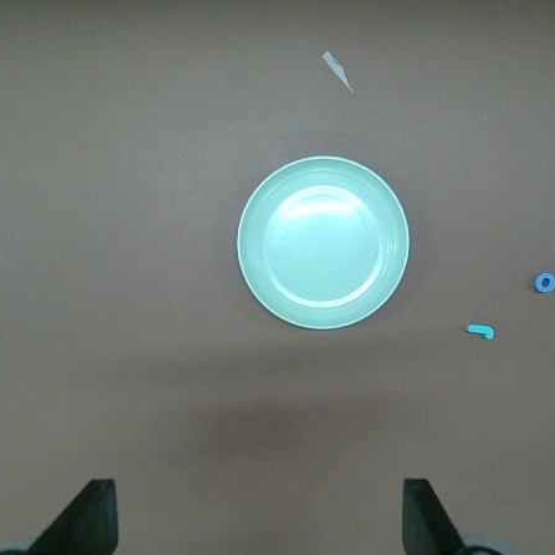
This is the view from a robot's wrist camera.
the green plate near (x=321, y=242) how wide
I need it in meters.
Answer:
Probably around 0.199 m.
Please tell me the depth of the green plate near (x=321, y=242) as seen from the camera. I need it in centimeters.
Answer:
57.6 cm from the camera.
